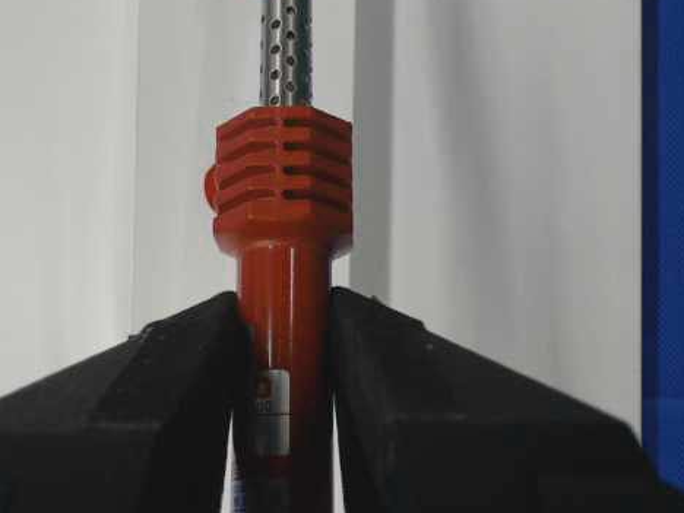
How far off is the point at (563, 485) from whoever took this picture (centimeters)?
7.7 centimeters
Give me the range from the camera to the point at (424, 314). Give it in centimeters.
26.8 centimeters
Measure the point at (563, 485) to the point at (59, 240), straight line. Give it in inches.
8.0 inches
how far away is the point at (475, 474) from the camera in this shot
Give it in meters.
0.078 meters
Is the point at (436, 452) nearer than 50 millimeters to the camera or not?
No
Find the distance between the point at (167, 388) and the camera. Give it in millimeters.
96 millimeters
